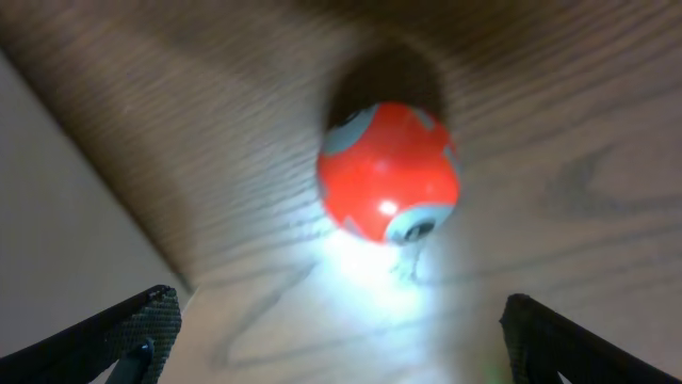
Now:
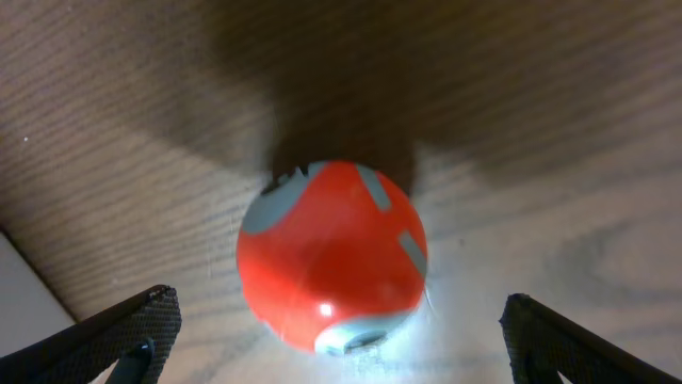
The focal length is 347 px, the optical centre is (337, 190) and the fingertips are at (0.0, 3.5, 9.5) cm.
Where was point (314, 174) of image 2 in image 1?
[374, 110]
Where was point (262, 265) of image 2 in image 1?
[342, 177]
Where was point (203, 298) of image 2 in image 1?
[267, 233]
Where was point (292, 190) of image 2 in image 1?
[361, 121]
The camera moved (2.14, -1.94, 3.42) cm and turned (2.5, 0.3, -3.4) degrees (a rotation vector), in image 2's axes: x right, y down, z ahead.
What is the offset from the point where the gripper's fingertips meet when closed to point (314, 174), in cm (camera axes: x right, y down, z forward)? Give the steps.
Same point in image 1: (374, 110)
Lens distortion: small
With the camera's turn undone = (374, 110) rotated by (-2.5, -0.3, 3.4) degrees = (376, 128)
Disparity in x = 376 − 314 = 62 px
Pixels from centre = 376 − 337 = 39 px
Depth = (focal length × move right − pixels from centre × move ahead) / disparity = (347 × 2.14 − 39 × 3.42) / 62 = (742.58 − 133.38) / 62 = 609.2 / 62 = 9.8 cm
Right of the camera = (x − centre x) × depth / focal length = (314 − 337) × 9.8 / 347 = -0.6 cm
Down from the camera = (y − centre y) × depth / focal length = (174 − 190) × 9.8 / 347 = -0.5 cm
From the fingertips = (right, down, depth) − fingertips = (-0.6, -0.5, 9.8) − (0.0, 3.5, 9.5) = (-0.6, -4.0, 0.3) cm
Would the fingertips close on that exact spot? no
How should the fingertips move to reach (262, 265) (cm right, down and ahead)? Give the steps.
Same point in image 1: (342, 177)
Lens distortion: small
With the camera's turn undone = (342, 177) rotated by (-2.5, -0.3, 3.4) degrees = (340, 192)
Disparity in x = 340 − 262 = 78 px
Pixels from centre = 340 − 337 = 3 px
Depth = (focal length × move right − pixels from centre × move ahead) / disparity = (347 × 2.14 − 3 × 3.42) / 78 = (742.58 − 10.26) / 78 = 732.32 / 78 = 9.4 cm
Right of the camera = (x − centre x) × depth / focal length = (262 − 337) × 9.4 / 347 = -2.0 cm
Down from the camera = (y − centre y) × depth / focal length = (265 − 190) × 9.4 / 347 = 2.0 cm
From the fingertips = (right, down, depth) − fingertips = (-2.0, 2.0, 9.4) − (0.0, 3.5, 9.5) = (-2.0, -1.5, -0.1) cm
Would the fingertips close on that exact spot? maybe
